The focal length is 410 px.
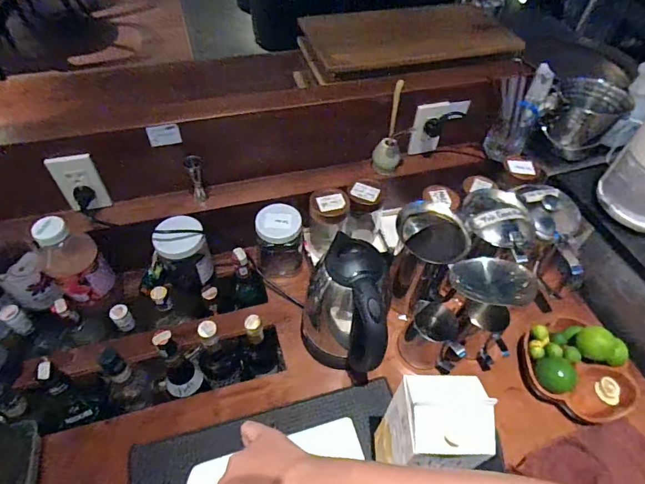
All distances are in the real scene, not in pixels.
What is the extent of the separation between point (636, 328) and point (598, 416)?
0.210m

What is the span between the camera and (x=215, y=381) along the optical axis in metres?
0.779

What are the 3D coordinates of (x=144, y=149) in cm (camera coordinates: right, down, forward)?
(-34.9, -18.1, 79.3)

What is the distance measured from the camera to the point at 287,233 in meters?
0.785

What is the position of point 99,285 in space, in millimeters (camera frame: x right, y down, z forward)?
(-418, 80, 758)

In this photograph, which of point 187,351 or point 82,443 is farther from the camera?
point 187,351

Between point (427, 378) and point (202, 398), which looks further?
point (202, 398)

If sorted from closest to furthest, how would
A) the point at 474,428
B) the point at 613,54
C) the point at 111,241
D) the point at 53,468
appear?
the point at 474,428 → the point at 53,468 → the point at 111,241 → the point at 613,54

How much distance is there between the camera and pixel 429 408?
433 millimetres

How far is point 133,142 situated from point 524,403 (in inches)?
33.84

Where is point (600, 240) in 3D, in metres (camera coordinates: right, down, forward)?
(0.555, -0.003, 0.809)

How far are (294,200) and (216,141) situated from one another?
0.218 m

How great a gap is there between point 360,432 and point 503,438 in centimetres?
23.7

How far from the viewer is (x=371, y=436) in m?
0.661

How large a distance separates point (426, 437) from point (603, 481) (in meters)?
0.417

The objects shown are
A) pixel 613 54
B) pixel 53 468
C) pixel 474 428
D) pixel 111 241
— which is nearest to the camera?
pixel 474 428

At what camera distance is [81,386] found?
0.677 meters

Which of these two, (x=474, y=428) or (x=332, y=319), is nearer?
(x=474, y=428)

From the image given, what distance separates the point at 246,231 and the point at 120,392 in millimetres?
386

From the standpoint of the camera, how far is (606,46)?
178.9 cm

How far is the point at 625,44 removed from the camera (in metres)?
1.748

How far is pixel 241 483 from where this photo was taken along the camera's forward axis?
340 millimetres

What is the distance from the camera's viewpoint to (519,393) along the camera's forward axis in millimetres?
717
